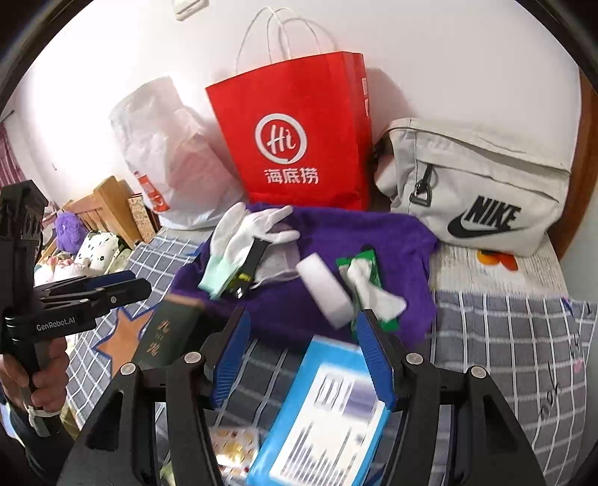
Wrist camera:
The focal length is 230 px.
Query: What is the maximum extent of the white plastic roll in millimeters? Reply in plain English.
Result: It's 89 mm long.
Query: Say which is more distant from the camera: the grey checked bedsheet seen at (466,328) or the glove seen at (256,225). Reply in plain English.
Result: The glove is further.
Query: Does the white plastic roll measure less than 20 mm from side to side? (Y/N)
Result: N
